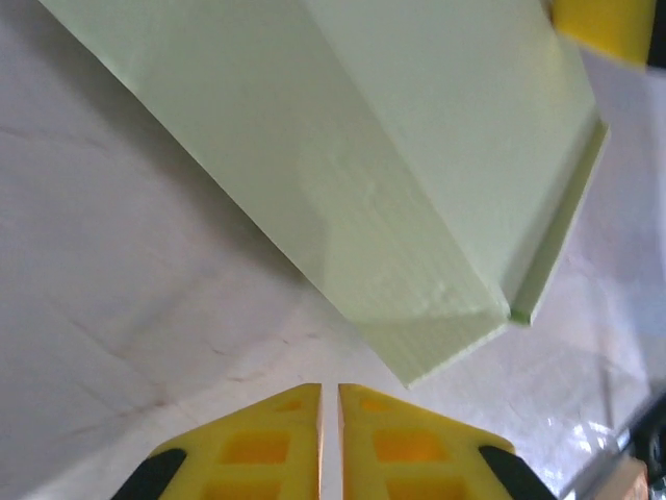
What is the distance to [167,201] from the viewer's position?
10.6cm

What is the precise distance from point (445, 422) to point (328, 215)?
2.21 inches

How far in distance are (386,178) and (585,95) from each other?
11.0 centimetres

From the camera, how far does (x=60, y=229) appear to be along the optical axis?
9.3 cm

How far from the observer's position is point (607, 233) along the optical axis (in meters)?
0.277

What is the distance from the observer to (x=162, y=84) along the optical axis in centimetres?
8.8

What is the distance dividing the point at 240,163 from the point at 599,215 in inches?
10.40

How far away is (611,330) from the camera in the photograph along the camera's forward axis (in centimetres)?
29.0

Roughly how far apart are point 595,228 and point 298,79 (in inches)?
10.07

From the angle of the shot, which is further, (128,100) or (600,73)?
(600,73)

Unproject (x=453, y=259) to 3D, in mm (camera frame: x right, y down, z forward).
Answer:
(35, 2, 115)

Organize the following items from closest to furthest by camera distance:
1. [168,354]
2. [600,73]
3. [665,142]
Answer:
[168,354], [600,73], [665,142]

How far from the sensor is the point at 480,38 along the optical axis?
11.5 centimetres

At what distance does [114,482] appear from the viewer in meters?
0.101

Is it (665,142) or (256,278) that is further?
(665,142)

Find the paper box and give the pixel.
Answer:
(416,198)

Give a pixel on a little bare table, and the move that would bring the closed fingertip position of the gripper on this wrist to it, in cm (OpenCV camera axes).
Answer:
(125, 313), offset (-5.1, -2.0, 0.9)

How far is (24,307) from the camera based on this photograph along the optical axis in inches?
3.52

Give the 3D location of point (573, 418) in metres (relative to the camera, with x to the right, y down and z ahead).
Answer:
(0.158, 0.107, 0.259)
